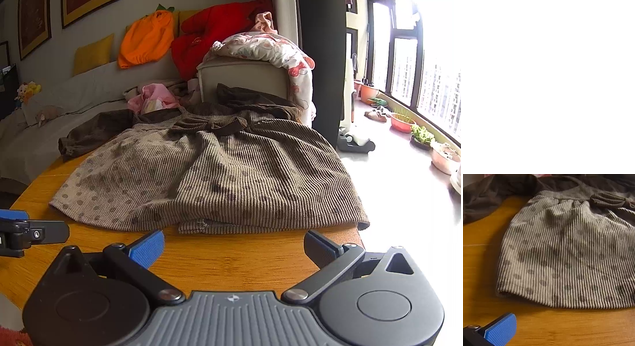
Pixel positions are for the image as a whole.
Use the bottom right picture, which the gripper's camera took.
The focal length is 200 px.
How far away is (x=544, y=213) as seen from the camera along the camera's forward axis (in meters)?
0.33

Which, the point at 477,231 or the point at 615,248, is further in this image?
the point at 477,231

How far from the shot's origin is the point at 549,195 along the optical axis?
1.297ft

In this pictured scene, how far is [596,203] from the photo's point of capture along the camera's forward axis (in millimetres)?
367

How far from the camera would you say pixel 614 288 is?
240mm

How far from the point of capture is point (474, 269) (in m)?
0.27

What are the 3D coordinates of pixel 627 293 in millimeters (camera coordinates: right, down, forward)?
(95, 41, 230)

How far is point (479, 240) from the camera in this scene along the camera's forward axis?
32.4 centimetres

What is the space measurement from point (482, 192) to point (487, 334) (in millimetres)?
351

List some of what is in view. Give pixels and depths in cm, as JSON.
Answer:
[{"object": "brown corduroy dress", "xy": [606, 255], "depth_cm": 28.0}]

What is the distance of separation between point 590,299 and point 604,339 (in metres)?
0.05

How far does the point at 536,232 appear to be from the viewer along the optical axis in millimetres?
303

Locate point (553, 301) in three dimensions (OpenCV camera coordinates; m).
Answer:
(0.005, 0.047, 0.226)

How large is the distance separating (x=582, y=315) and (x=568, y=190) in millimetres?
325

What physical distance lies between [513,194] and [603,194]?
20.5cm

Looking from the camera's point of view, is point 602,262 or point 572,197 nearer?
point 602,262

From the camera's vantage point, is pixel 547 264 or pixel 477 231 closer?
pixel 547 264

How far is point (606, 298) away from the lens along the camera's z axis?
0.23 m
